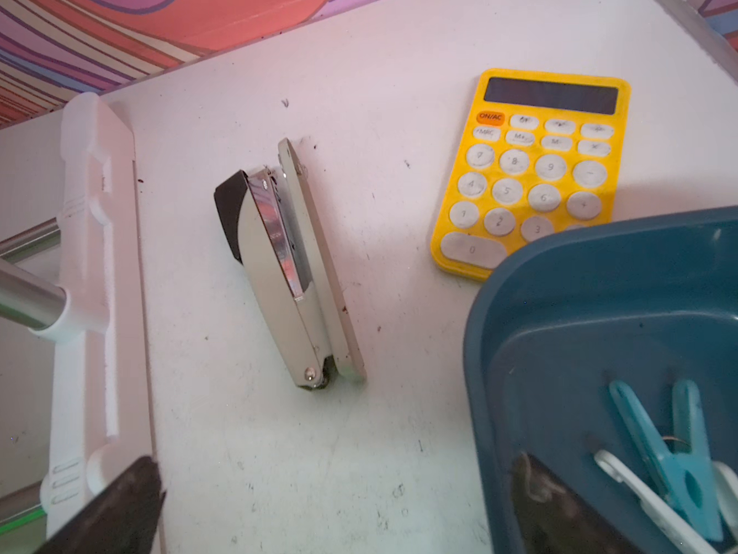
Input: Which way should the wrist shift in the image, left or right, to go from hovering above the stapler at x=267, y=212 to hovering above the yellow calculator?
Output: right
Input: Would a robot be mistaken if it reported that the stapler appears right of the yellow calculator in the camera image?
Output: yes
